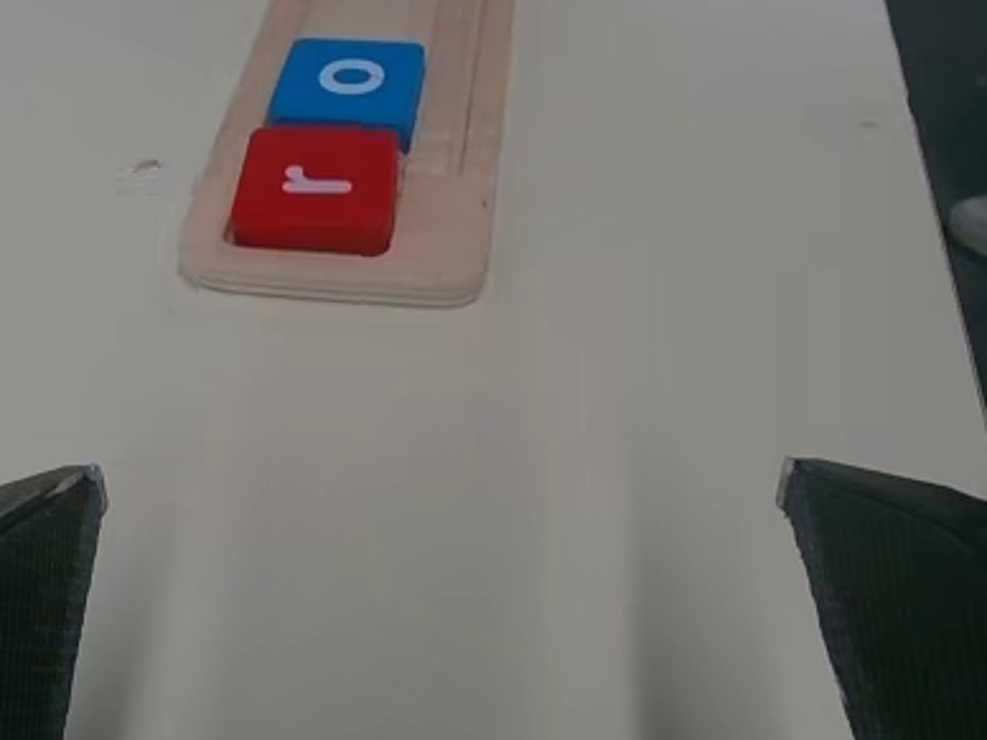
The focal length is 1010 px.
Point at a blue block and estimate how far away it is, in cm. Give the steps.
Pixel: (352, 82)
Edge pixels: (283, 70), (417, 99)
Span in pixels = sqrt((417 - 283)^2 + (99 - 70)^2) = 137 px
Physical span ≈ 3.3 cm
Depth = focal length * physical span / span in pixels = 1010 * 3.3 / 137 = 24.3 cm
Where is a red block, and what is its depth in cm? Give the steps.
Pixel: (319, 189)
Edge pixels: (240, 182), (394, 194)
Span in pixels = sqrt((394 - 240)^2 + (194 - 182)^2) = 154 px
Physical span ≈ 3.3 cm
Depth = focal length * physical span / span in pixels = 1010 * 3.3 / 154 = 21.6 cm
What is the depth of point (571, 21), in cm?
27.0
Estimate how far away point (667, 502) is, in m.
0.174
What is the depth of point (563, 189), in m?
0.226
